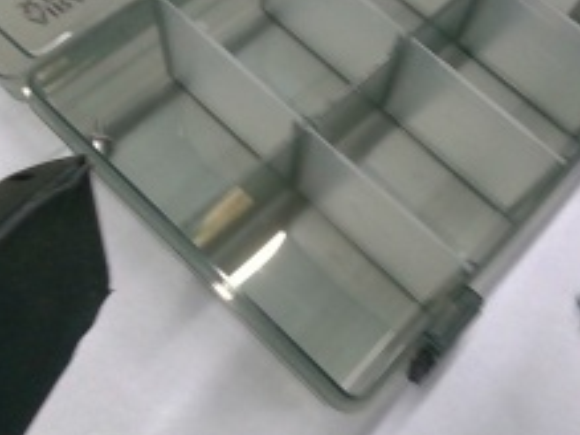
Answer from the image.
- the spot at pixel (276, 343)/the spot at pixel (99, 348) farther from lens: The spot at pixel (99, 348)
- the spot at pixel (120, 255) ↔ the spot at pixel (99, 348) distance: 3.1 centimetres
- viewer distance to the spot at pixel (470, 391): 18.2 centimetres
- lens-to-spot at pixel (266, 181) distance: 18.3 centimetres
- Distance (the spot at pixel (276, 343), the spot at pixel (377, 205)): 5.1 centimetres
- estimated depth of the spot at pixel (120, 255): 19.2 centimetres
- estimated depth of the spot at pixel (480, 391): 18.2 centimetres
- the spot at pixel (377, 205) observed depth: 16.8 centimetres
